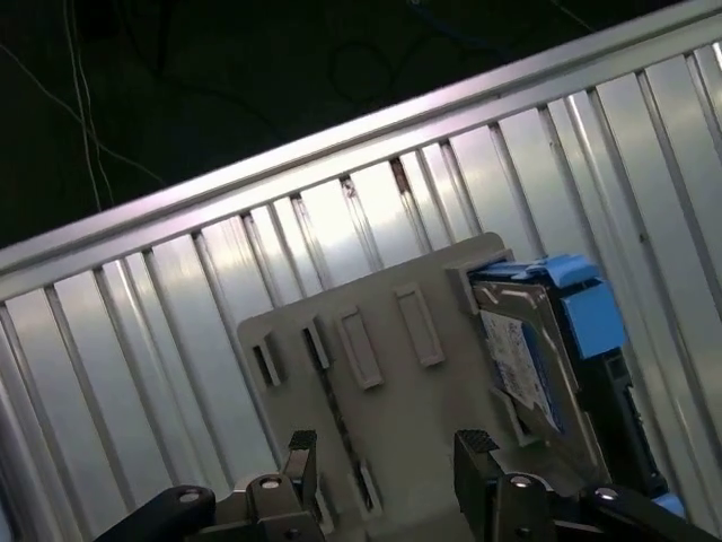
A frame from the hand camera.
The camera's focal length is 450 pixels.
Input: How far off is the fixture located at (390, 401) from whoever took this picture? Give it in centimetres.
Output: Approximately 33.1 cm.
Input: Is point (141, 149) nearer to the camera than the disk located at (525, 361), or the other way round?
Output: The disk located at (525, 361) is nearer.
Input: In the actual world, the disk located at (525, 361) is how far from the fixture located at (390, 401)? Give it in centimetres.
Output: Around 12.2 cm.
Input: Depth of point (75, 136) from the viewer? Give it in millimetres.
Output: Depth: 1179 mm.
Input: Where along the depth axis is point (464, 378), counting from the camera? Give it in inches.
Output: 13.0 in from the camera.
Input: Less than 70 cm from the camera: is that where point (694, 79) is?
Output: yes
